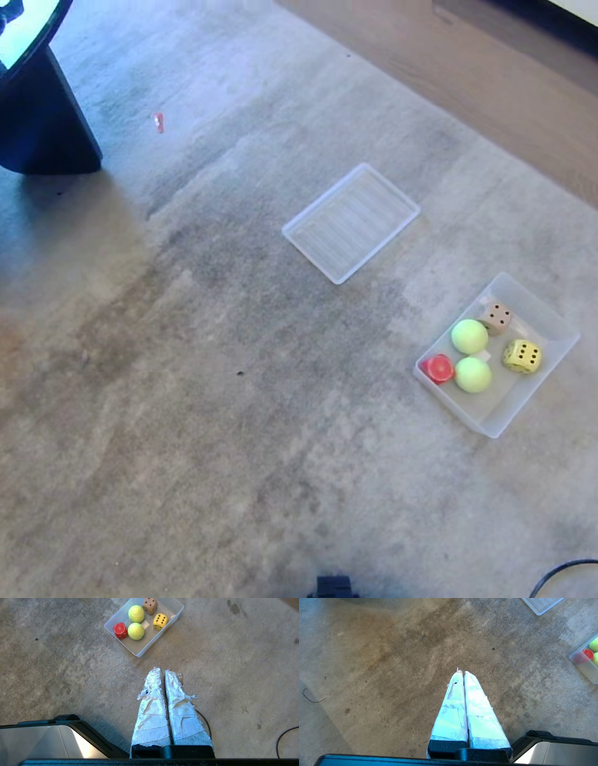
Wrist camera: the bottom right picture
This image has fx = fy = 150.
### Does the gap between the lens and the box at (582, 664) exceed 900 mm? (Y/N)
N

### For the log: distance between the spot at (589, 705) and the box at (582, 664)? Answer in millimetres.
179 mm

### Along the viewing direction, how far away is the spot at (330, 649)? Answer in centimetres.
66.1 cm

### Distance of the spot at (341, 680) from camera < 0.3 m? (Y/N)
N

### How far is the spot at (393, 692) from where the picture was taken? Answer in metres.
0.633 m

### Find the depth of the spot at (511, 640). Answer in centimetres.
68.1 cm

